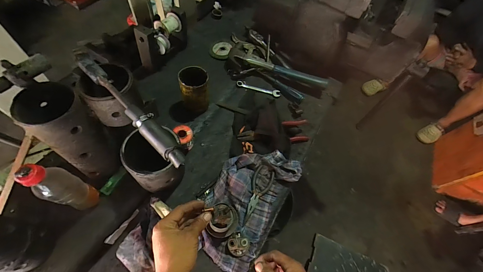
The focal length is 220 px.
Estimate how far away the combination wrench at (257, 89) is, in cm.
71.3
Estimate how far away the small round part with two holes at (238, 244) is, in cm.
47.6
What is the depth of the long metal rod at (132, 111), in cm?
35.3
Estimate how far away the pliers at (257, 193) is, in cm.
54.2
